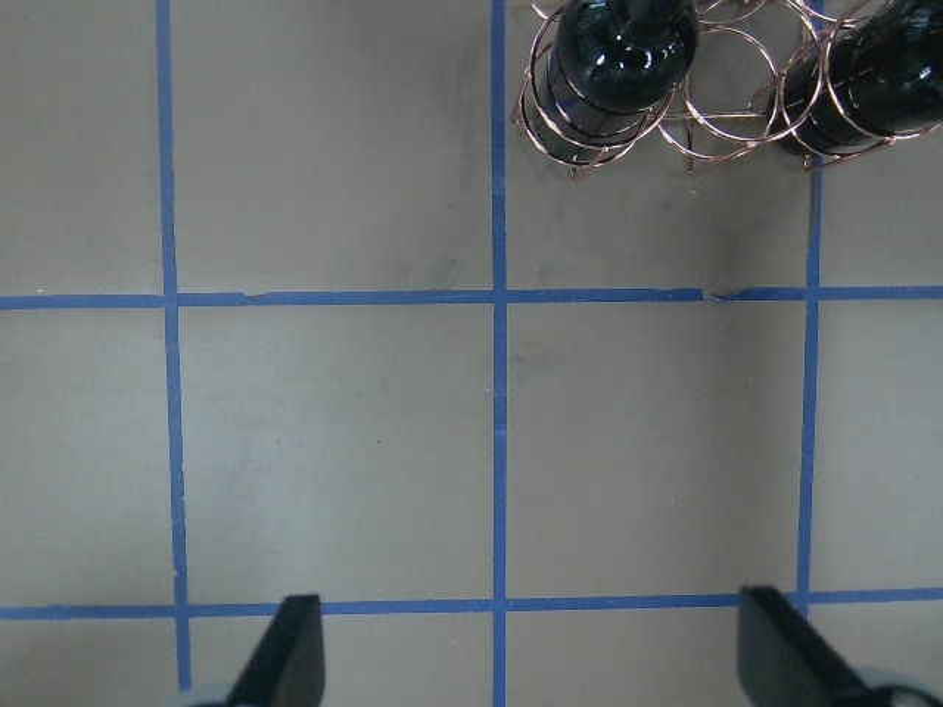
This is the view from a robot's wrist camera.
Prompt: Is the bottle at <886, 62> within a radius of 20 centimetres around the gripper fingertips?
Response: No

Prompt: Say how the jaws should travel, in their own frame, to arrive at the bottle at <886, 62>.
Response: 20.3 centimetres right, then 19.2 centimetres up, then 21.2 centimetres forward

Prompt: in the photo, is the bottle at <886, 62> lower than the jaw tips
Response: No

